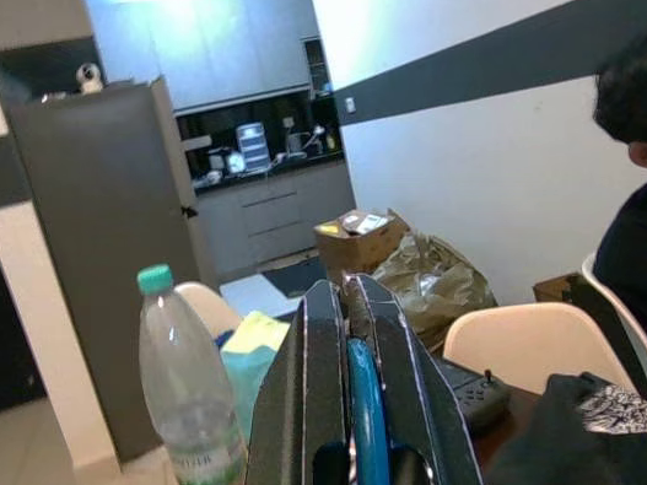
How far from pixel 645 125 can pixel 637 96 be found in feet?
0.134

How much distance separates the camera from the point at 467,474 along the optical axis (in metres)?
0.066

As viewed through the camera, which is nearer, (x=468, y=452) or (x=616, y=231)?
(x=468, y=452)

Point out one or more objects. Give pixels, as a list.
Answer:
- blue hanger (364,424)

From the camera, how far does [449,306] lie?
1.627m

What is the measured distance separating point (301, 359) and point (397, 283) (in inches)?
68.90

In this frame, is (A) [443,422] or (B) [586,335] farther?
(B) [586,335]

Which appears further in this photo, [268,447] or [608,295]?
[608,295]

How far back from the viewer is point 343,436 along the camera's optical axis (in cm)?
6.7

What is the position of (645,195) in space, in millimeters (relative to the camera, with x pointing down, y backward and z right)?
(-73, -775, 500)

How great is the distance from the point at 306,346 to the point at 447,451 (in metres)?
0.026

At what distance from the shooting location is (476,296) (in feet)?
5.515

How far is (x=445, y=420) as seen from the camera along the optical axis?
0.072m

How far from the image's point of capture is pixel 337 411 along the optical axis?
70mm

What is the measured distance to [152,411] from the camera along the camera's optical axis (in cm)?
45.4

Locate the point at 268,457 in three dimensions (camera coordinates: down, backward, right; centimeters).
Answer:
(2.9, -6.7, -0.8)

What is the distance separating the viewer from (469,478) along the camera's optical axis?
65mm

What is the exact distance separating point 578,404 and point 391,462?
1.119 feet
